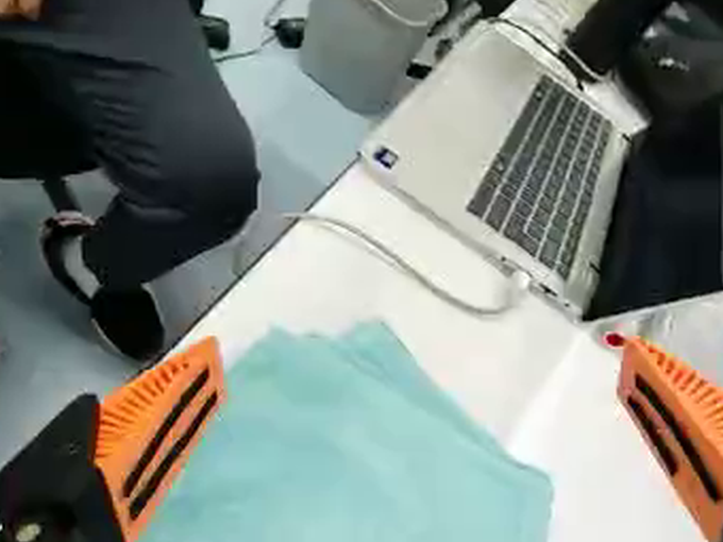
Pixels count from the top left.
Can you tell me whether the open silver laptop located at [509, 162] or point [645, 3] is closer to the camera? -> open silver laptop located at [509, 162]
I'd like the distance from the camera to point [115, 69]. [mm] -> 557
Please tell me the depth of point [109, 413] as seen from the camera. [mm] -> 145
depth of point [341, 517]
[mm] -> 252
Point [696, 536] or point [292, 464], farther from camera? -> point [696, 536]
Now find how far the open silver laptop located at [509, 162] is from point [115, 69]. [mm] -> 426
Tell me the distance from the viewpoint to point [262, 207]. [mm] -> 1291
